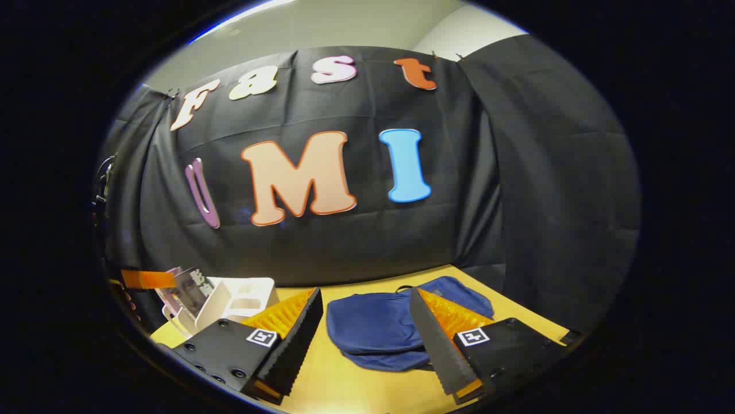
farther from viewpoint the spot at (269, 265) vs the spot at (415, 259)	The spot at (415, 259)
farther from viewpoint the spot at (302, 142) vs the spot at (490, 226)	The spot at (490, 226)
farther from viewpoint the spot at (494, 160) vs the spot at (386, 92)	The spot at (494, 160)
